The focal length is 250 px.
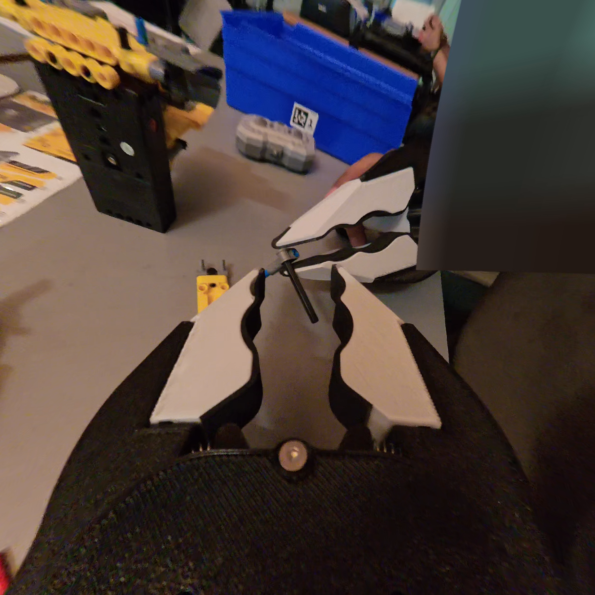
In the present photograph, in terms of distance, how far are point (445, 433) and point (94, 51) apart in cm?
21.9

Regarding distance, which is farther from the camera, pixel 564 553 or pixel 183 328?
pixel 564 553

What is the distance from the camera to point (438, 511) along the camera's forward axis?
4.4 cm

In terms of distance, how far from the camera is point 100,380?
0.145m

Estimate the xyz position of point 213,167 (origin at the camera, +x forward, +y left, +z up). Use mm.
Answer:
(298, 101, 155)

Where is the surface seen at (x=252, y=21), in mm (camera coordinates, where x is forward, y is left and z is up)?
(385, 70, 426)

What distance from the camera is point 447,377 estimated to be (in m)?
0.073

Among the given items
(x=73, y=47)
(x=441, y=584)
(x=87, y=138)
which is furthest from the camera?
(x=87, y=138)

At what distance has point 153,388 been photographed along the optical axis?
7.0 cm

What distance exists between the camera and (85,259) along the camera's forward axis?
0.185m

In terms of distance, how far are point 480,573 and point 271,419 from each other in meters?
0.134

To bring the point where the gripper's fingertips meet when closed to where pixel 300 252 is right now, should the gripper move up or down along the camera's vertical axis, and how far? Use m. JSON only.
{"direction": "up", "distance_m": 0.033}

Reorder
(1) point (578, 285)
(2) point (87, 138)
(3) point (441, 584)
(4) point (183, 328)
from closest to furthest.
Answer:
(3) point (441, 584) → (4) point (183, 328) → (2) point (87, 138) → (1) point (578, 285)

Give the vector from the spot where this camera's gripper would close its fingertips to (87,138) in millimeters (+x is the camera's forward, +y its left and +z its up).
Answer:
(10, 137, 89)

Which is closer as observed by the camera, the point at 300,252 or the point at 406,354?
the point at 406,354

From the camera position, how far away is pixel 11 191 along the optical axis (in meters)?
0.200

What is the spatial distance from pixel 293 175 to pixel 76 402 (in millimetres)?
323

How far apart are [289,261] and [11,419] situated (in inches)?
6.44

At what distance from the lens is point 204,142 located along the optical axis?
325 millimetres

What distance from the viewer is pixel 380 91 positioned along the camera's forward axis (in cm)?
32.7

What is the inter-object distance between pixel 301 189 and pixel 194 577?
0.342 metres

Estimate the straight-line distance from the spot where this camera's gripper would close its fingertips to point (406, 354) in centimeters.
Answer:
8.6

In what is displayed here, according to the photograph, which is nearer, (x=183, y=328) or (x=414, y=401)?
(x=414, y=401)

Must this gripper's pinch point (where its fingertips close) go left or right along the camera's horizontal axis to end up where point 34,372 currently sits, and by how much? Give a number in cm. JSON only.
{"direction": "left", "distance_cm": 14.6}

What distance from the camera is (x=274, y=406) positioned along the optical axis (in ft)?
0.539

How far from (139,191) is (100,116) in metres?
0.047

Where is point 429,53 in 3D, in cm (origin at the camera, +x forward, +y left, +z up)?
(121.6, -64.2, 119.1)
